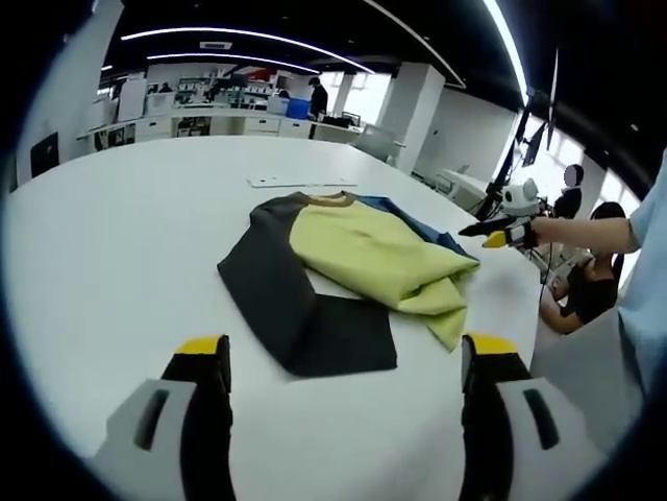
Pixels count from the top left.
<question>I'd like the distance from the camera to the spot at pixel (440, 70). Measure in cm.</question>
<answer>318.9 centimetres</answer>
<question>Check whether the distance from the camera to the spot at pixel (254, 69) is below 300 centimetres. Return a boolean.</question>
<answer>false</answer>
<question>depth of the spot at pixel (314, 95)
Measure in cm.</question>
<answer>384.9 centimetres</answer>
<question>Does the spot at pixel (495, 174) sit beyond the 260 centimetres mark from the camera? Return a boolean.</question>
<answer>true</answer>
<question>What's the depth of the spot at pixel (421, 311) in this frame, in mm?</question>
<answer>235 millimetres</answer>
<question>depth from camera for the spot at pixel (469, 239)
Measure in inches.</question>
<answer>20.4 inches</answer>
